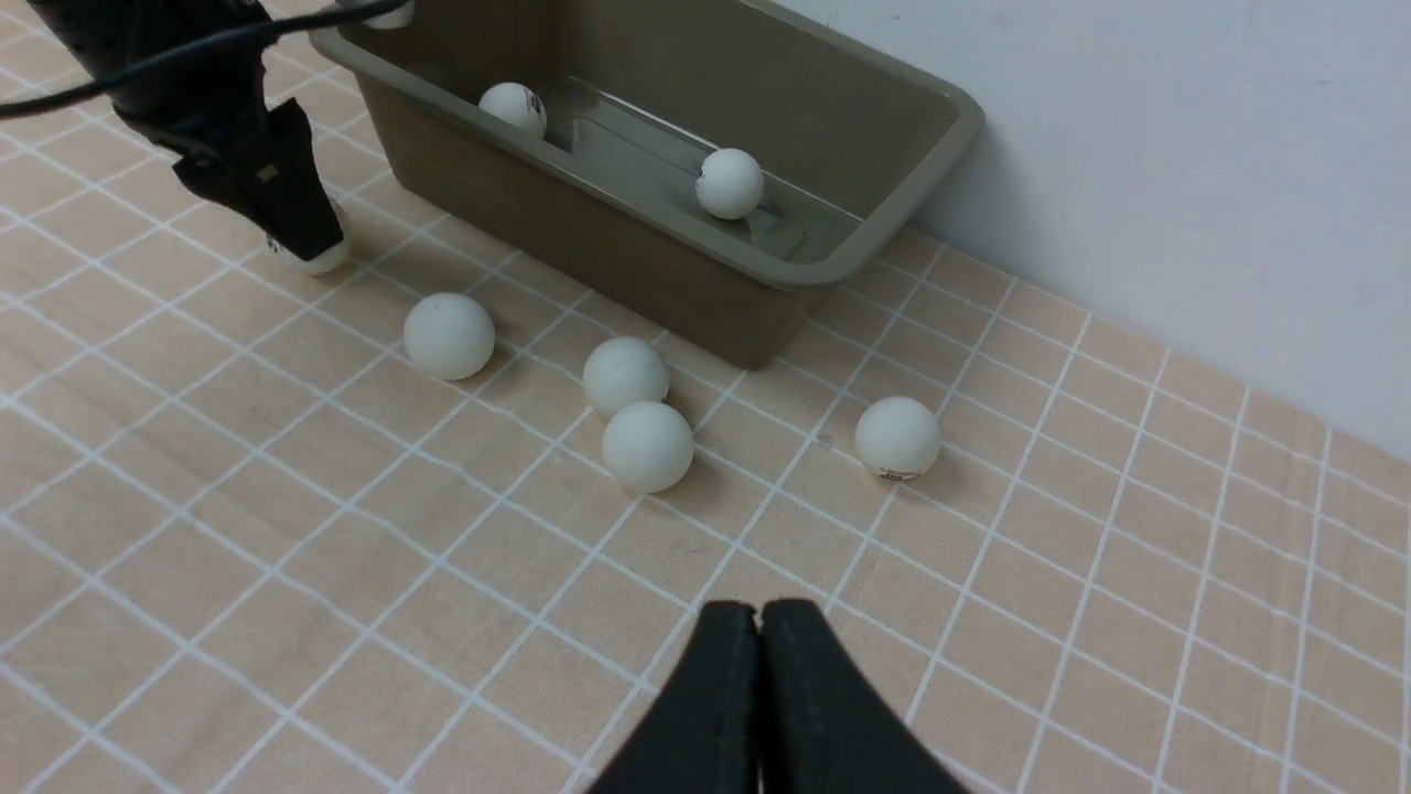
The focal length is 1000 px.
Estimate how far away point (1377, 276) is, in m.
0.515
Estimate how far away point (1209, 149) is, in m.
0.523
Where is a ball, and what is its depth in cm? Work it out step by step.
Pixel: (448, 332)
Opposite edges: (404, 337), (494, 337)
Apparent span = 494 − 404 = 90 px
Physical span ≈ 4.0 cm
Distance from the camera = focal length × physical span ÷ apparent span = 1000 × 4.0 ÷ 90 = 44.4 cm
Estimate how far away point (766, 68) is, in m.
0.603
